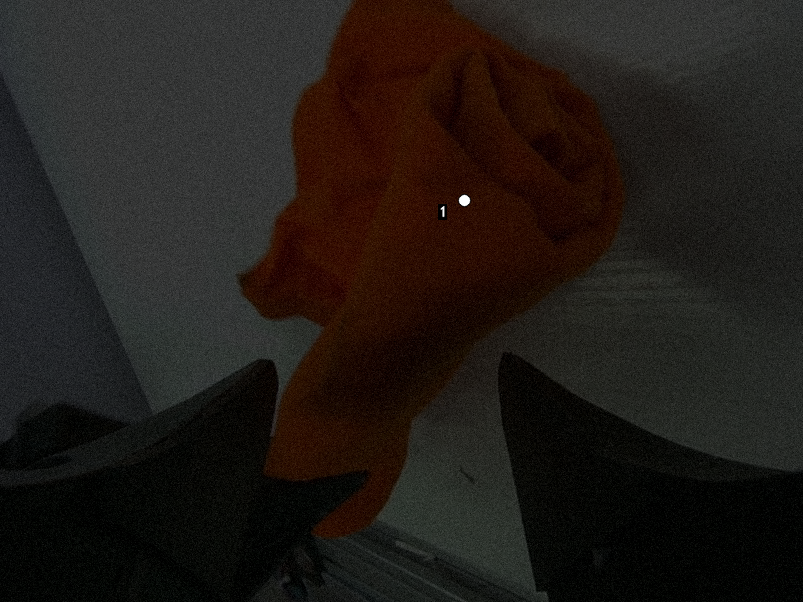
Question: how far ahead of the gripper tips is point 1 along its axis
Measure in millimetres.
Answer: 13 millimetres

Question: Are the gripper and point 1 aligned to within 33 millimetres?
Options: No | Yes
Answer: No

